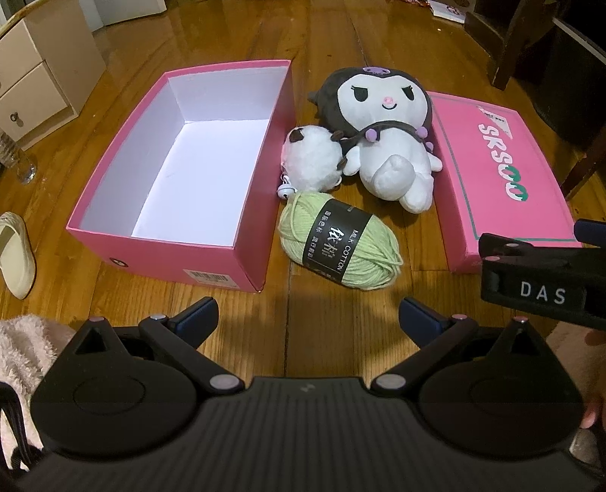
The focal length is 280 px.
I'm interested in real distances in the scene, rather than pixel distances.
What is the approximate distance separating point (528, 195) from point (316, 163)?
0.28 metres

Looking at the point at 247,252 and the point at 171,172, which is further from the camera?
the point at 171,172

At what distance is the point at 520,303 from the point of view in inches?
3.30

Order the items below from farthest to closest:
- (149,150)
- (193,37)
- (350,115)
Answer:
(193,37)
(149,150)
(350,115)

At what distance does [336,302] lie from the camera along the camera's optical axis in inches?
11.06

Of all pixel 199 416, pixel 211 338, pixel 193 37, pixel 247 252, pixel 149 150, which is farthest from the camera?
pixel 193 37

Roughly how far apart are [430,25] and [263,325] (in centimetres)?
97.2

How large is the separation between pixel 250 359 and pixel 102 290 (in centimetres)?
22.3

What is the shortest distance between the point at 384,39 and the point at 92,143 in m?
0.73

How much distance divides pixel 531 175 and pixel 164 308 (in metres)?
0.50

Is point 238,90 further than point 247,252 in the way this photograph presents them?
Yes

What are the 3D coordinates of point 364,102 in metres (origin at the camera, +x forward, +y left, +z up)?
(0.289, -0.065, 0.149)

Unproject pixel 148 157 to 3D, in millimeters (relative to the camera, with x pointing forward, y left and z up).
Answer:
(345, 225, 111)

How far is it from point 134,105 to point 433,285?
657 mm

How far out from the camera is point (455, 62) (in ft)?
1.76

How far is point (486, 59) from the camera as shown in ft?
1.84

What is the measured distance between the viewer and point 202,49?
1.952 feet

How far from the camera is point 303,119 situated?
0.42 metres

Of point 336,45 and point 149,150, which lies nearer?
point 149,150

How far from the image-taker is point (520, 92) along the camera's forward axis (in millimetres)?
486

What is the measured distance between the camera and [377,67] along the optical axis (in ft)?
1.02

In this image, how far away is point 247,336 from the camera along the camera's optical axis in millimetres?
267

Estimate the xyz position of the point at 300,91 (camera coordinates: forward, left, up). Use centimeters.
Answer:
(46.2, 1.2, 25.8)
